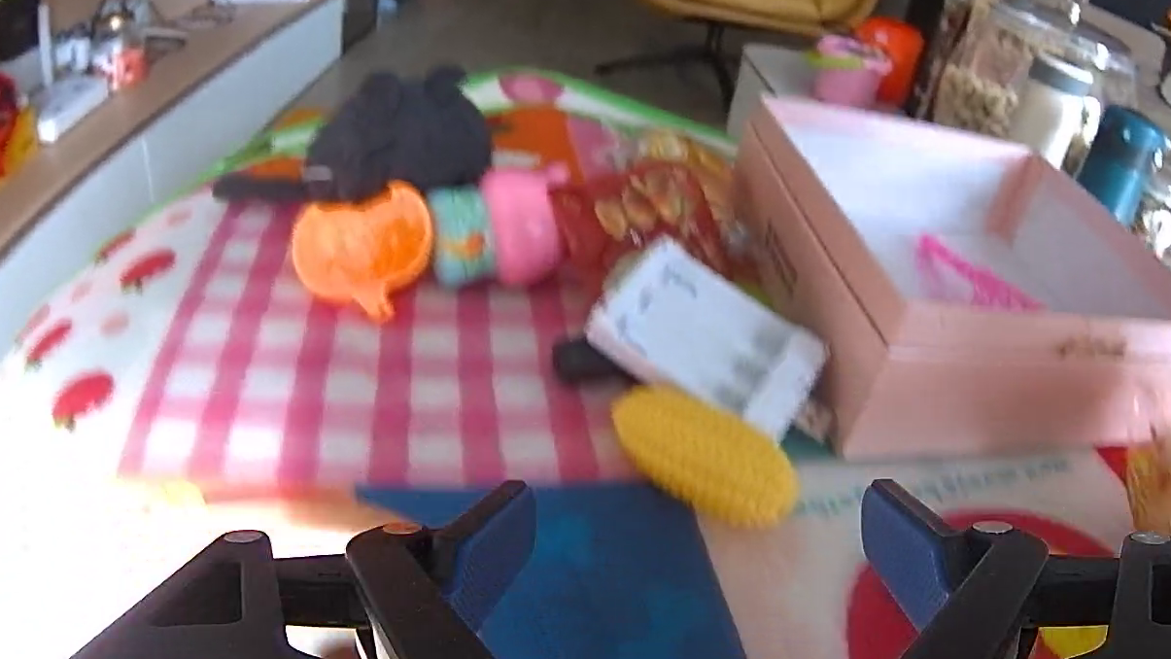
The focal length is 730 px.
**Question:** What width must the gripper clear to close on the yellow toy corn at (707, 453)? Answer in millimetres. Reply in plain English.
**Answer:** From the image, the width of the yellow toy corn at (707, 453) is estimated at 32 mm.

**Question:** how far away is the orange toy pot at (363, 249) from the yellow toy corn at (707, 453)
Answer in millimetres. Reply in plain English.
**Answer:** Measured in 3D, the distance from the yellow toy corn at (707, 453) to the orange toy pot at (363, 249) is 157 mm.

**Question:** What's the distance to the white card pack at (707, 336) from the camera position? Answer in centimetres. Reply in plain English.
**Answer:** The camera is separated from the white card pack at (707, 336) by 26.4 cm.

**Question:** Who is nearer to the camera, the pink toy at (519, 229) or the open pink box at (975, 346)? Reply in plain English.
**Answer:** Comparing the pink toy at (519, 229) and the open pink box at (975, 346), the smaller distance from the camera belongs to the open pink box.

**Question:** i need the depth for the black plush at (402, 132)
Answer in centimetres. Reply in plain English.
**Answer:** The distance from the camera to the black plush at (402, 132) is 28.4 cm.

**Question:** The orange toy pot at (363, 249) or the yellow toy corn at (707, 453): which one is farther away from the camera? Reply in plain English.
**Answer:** Of the orange toy pot at (363, 249) and the yellow toy corn at (707, 453), the more remote from the camera is the orange toy pot.

